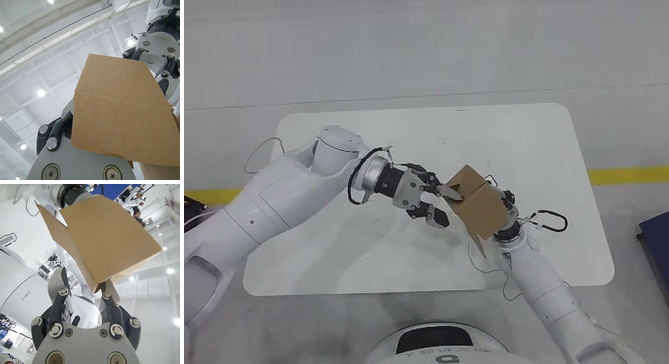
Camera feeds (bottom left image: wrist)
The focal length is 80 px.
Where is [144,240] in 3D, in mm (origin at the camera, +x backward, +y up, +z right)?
(-88, 36, 58)

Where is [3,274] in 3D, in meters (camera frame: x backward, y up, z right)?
(-0.261, -0.001, -0.310)

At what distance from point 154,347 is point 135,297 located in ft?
8.046

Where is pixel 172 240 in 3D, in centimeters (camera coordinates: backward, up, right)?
(-476.4, 201.4, 494.0)

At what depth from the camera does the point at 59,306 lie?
0.074 m

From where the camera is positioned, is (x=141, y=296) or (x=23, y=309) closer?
(x=23, y=309)

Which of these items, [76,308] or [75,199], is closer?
[75,199]

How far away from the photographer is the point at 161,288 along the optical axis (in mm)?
3967

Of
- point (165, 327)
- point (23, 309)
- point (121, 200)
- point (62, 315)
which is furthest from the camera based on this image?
point (165, 327)

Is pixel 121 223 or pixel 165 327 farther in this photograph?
pixel 165 327

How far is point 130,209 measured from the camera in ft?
5.846

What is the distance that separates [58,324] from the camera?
6.0 cm

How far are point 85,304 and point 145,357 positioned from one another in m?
4.060

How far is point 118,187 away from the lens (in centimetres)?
69.6

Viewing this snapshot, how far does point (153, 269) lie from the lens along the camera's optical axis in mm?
4574

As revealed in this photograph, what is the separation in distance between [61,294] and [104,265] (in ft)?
0.176

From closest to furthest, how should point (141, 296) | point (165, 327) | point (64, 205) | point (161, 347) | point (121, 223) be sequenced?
1. point (121, 223)
2. point (64, 205)
3. point (161, 347)
4. point (165, 327)
5. point (141, 296)

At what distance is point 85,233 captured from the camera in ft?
0.302

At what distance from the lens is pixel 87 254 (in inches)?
3.36

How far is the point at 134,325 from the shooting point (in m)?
0.067

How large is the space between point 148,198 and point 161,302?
20.616 feet

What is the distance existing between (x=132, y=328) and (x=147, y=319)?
465.4cm

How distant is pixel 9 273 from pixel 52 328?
0.346 meters
